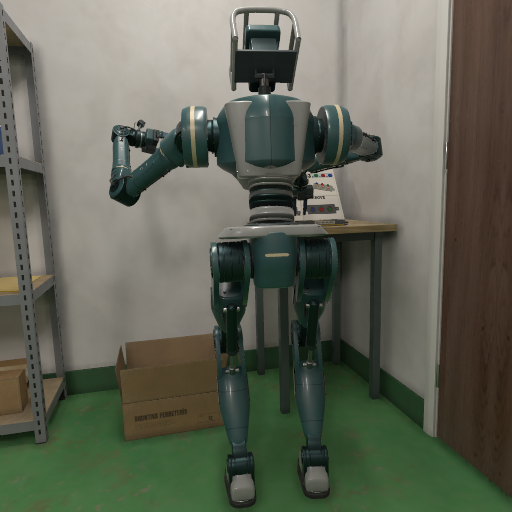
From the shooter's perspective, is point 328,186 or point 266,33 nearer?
point 266,33

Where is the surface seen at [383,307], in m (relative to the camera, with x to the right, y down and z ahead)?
(0.582, 0.235, 1.863)

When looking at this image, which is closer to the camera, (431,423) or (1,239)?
(431,423)

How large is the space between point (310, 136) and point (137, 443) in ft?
4.241

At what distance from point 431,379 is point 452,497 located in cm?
40.4

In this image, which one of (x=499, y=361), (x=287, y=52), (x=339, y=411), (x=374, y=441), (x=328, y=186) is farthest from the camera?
(x=328, y=186)

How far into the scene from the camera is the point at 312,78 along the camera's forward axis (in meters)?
2.079

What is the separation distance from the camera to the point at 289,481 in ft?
4.391

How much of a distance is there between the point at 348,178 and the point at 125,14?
1298mm

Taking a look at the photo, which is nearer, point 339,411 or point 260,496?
point 260,496

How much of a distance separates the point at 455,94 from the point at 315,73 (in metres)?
0.901

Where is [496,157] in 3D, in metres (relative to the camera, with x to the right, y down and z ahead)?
(0.713, -0.292, 1.209)

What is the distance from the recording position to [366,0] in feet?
6.058

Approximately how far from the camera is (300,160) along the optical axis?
3.818 feet

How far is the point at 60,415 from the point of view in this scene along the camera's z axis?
1.793 metres

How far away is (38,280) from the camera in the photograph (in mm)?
1747

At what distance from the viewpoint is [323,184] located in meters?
2.061

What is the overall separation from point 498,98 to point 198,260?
1.408 metres

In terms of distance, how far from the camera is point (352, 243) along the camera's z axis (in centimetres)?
211.8

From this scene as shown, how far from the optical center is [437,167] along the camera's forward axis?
56.57 inches

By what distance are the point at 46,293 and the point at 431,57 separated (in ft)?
6.182

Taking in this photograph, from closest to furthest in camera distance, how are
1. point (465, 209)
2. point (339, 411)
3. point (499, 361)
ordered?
point (499, 361) → point (465, 209) → point (339, 411)

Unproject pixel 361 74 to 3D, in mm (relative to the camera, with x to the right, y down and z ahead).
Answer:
(499, -858, 1928)
